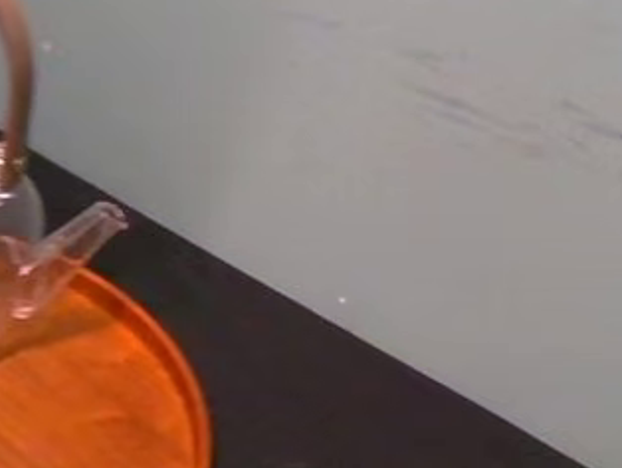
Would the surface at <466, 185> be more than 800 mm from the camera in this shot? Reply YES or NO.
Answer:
NO
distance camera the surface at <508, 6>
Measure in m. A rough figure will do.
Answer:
0.43 m
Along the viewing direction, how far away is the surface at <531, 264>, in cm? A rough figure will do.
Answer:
45 cm
